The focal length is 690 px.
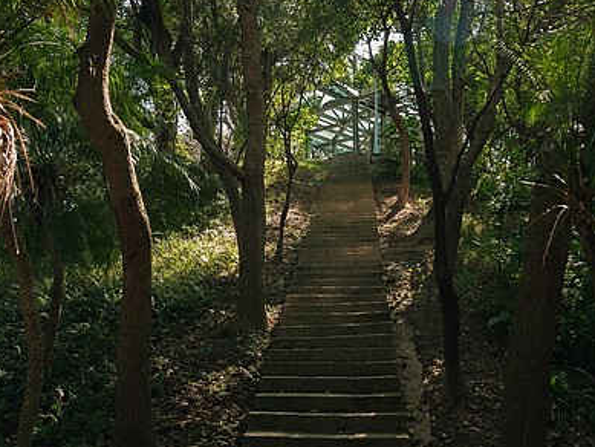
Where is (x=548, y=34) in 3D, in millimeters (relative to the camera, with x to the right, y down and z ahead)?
(2538, -1911, 6867)

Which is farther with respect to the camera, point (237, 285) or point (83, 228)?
point (237, 285)

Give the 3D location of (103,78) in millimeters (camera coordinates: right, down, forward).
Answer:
(-1750, -1306, 6316)

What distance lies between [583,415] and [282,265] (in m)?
7.21

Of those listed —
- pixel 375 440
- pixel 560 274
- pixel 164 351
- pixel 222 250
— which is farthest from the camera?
pixel 222 250

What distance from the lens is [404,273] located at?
1240 cm

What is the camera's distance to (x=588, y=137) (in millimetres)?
4934

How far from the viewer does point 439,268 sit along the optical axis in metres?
7.48

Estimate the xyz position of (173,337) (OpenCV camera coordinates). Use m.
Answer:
(-1.77, 1.63, 10.12)

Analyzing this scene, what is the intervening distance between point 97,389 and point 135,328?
256 cm

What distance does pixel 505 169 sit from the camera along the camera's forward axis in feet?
39.3

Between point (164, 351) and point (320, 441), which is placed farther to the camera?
point (164, 351)

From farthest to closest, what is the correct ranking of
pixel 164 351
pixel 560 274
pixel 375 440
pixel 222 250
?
pixel 222 250 → pixel 164 351 → pixel 375 440 → pixel 560 274

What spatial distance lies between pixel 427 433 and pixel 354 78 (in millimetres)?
17447

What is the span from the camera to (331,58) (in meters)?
16.1

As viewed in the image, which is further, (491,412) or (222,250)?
(222,250)

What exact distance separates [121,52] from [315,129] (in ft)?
74.0

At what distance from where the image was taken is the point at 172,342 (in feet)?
32.7

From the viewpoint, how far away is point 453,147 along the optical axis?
423 inches

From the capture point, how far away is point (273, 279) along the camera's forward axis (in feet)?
41.3

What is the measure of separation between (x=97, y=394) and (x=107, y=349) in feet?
3.78

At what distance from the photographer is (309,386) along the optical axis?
348 inches

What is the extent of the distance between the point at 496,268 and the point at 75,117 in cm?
627
